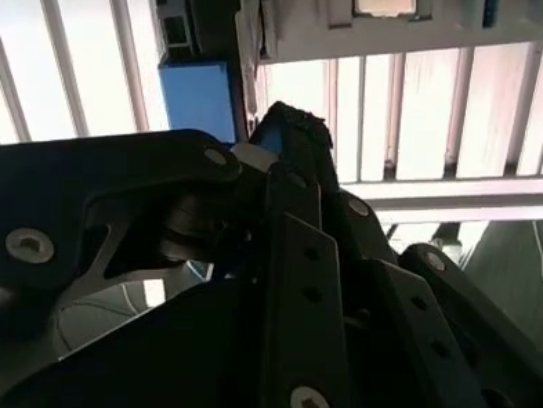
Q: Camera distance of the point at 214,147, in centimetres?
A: Close to 11cm.
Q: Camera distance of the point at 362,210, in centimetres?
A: Close to 13cm.
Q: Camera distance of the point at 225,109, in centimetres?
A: Close to 17cm.
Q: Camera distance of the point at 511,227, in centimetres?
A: Close to 140cm.
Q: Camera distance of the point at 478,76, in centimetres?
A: Close to 33cm.
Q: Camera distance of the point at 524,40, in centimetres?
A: Close to 31cm.
